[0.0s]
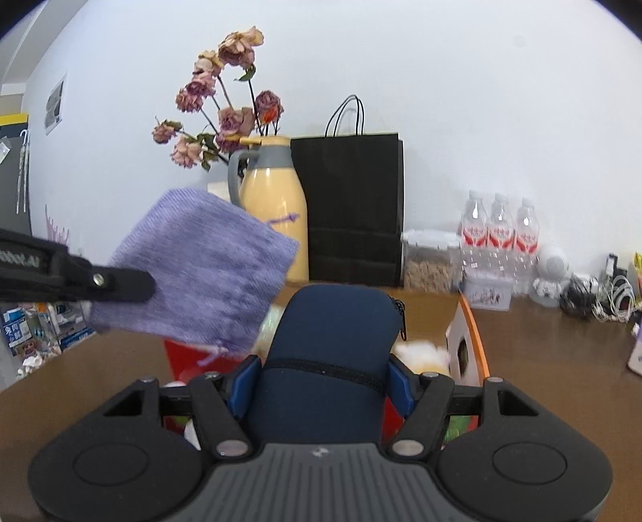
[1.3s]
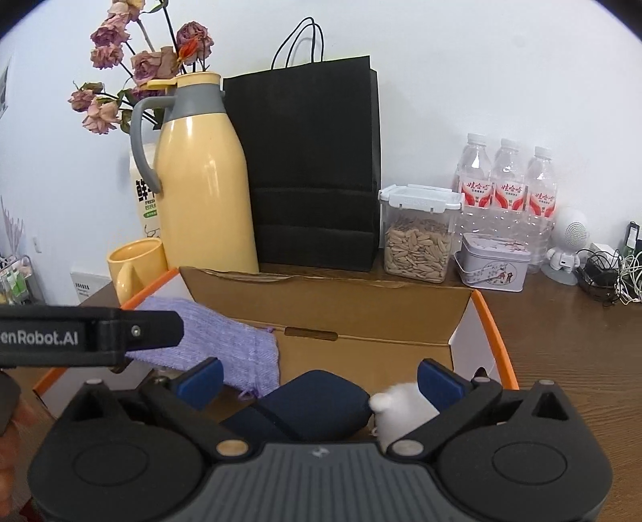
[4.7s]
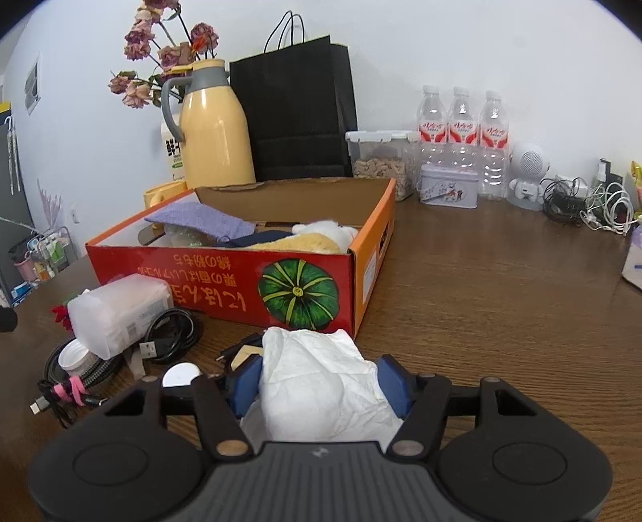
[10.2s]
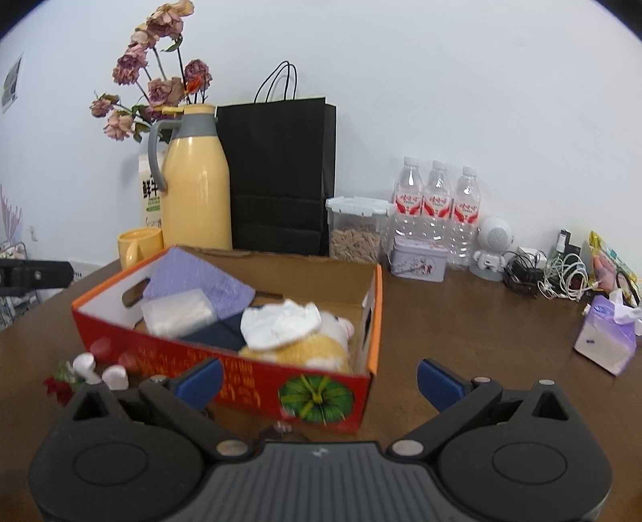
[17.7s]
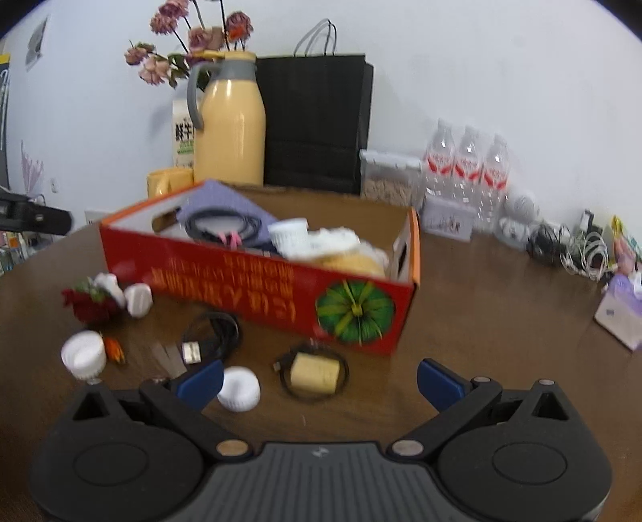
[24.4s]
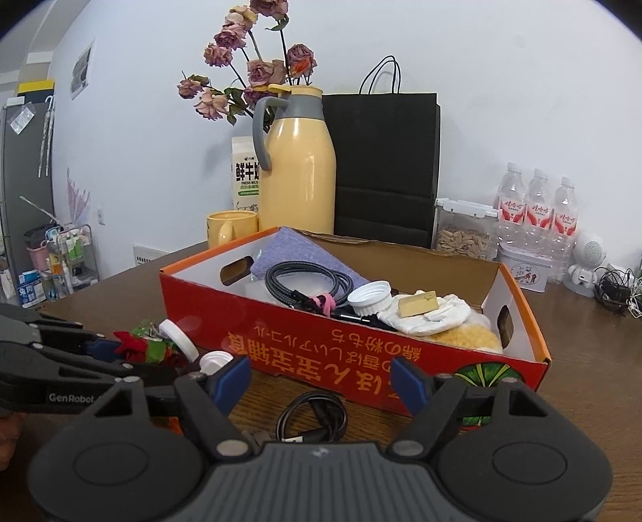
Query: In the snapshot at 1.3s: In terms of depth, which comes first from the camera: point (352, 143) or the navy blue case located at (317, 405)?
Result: The navy blue case located at (317, 405)
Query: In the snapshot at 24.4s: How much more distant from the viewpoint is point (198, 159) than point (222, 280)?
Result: 52.0 centimeters
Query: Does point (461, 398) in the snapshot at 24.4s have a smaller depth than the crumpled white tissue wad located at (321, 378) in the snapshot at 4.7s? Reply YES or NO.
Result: YES
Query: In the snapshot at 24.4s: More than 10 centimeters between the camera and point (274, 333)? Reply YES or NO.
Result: YES
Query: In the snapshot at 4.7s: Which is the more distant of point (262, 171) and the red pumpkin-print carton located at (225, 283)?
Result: Point (262, 171)
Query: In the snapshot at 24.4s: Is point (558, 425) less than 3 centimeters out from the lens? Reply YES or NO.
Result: NO
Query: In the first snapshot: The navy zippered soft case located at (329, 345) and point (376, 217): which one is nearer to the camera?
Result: The navy zippered soft case located at (329, 345)
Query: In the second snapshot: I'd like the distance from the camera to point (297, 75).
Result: 36.2 centimeters
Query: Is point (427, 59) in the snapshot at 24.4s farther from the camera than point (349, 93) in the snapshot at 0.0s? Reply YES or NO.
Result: NO
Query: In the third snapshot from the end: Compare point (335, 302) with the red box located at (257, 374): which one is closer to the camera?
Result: The red box located at (257, 374)
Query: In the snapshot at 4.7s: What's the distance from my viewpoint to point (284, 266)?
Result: 19.3 centimeters
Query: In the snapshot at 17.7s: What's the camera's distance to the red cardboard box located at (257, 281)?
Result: 23.1 centimeters
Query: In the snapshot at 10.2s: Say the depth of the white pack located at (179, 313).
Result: 31.7 centimeters
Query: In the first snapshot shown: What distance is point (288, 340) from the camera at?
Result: 13.6 centimeters
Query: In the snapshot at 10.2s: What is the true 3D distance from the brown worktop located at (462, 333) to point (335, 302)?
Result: 18.9 centimeters
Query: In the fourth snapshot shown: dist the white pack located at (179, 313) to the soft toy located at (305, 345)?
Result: 16.6 centimeters
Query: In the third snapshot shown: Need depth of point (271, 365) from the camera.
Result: 12.4 centimeters
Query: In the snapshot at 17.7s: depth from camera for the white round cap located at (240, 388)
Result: 18.5 centimeters
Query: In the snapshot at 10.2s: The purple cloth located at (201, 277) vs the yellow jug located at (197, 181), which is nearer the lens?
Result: The purple cloth
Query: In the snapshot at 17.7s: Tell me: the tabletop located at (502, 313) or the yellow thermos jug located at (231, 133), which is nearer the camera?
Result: The tabletop
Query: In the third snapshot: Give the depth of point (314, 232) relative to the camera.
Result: 24.8 centimeters
